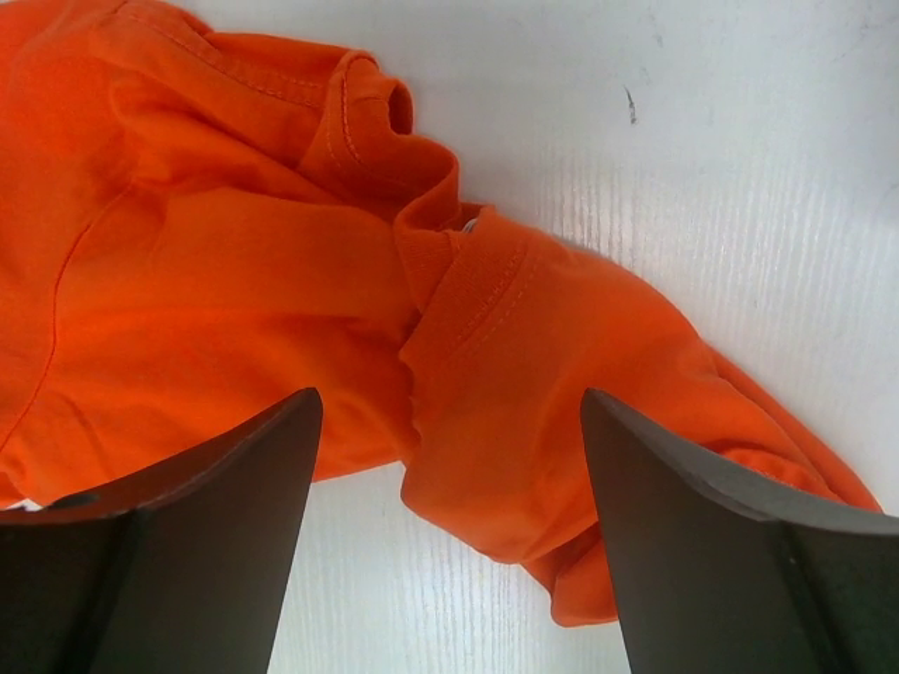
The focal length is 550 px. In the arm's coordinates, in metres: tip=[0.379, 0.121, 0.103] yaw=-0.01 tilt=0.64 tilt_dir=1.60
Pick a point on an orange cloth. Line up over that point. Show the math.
Orange cloth: pixel (232, 235)
Where the gripper would land: (451, 368)
Offset right in the image ≈ -0.076 m
Offset up in the image ≈ 0.045 m
Image right, in the arm's axes = (cos(yaw), sin(yaw)) = (cos(-0.01), sin(-0.01)) = (1.000, -0.010)
Image up, in the arm's axes = (-sin(yaw), cos(yaw)) = (0.010, 1.000)
Move = offset right × image right + offset up × image up = -0.076 × (1.000, -0.010) + 0.045 × (0.010, 1.000) = (-0.076, 0.046) m
Target = tip + move = (0.379, 0.121) + (-0.076, 0.046) = (0.303, 0.167) m
Distance to move = √((-0.076)² + 0.046²) = 0.089 m
Lined up before the move (within 0.02 m)? 0.089 ≥ 0.02, so no
